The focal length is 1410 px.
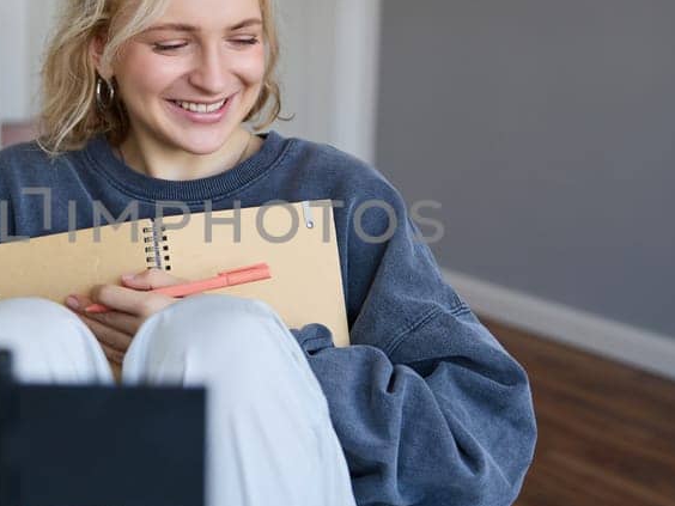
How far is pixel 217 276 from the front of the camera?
1193 mm

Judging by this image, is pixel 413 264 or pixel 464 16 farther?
pixel 464 16

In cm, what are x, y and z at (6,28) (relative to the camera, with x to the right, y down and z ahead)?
(-88, -60, 368)

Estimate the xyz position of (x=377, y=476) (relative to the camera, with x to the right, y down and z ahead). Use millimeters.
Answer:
(28, 164, 1051)

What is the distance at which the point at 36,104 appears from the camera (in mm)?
3201

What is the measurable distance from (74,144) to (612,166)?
89.8 inches

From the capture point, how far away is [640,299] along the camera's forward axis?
349 centimetres

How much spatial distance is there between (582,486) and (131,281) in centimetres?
170

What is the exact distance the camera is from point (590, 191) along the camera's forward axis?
3.56 metres

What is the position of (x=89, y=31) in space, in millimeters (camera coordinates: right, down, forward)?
(-243, -217, 1362)

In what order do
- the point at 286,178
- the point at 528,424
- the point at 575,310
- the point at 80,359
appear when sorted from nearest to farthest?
the point at 80,359 < the point at 528,424 < the point at 286,178 < the point at 575,310

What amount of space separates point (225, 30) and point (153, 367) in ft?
1.57

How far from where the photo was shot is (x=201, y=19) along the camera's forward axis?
4.22 feet

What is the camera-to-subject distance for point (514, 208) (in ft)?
12.4

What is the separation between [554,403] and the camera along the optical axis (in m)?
3.17

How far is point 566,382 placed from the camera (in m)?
3.33

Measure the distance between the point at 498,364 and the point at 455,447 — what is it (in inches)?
4.7

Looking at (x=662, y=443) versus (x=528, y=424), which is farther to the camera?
(x=662, y=443)

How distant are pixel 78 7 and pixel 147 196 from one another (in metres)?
0.20

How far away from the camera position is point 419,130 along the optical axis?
4.05 metres

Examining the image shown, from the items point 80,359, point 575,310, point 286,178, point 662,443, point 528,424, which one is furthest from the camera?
point 575,310

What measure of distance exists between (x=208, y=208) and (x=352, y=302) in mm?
164
